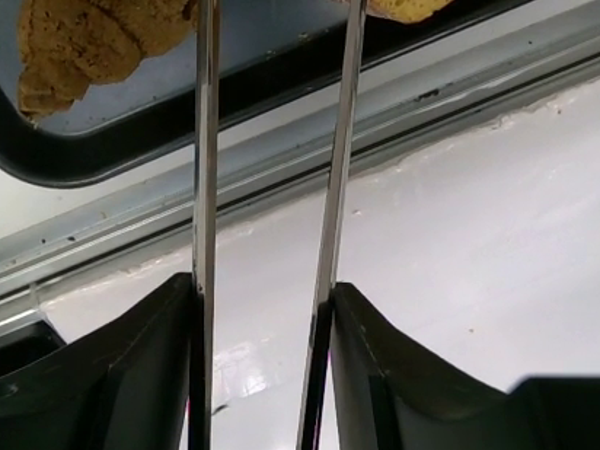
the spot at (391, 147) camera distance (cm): 32.6
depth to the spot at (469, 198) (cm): 35.7
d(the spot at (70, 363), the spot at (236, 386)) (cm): 32.7
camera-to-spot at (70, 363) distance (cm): 8.7
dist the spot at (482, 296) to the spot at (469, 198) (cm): 9.4
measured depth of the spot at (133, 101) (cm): 27.0
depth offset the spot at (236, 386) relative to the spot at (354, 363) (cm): 31.2
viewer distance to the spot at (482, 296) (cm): 41.6
